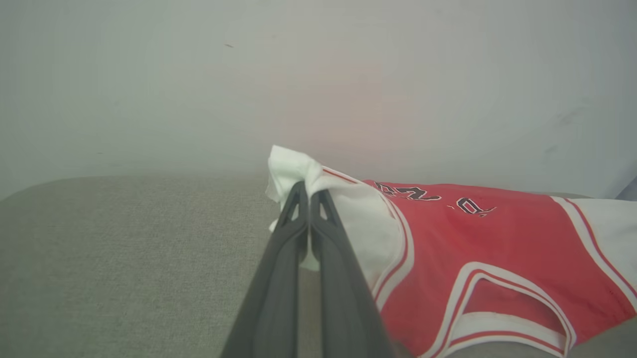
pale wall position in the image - column 318, row 75
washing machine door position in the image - not visible
